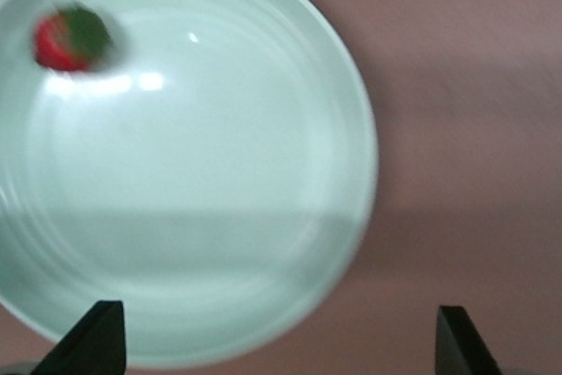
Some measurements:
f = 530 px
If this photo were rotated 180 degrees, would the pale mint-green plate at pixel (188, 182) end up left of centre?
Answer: no
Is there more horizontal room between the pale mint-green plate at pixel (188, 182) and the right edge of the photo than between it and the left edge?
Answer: yes
